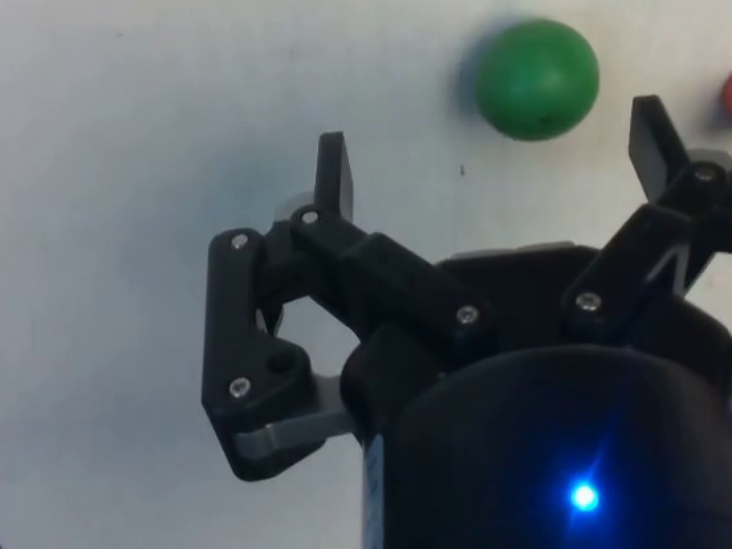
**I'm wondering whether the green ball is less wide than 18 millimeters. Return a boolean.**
False

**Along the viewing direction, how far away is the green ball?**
276 millimeters.

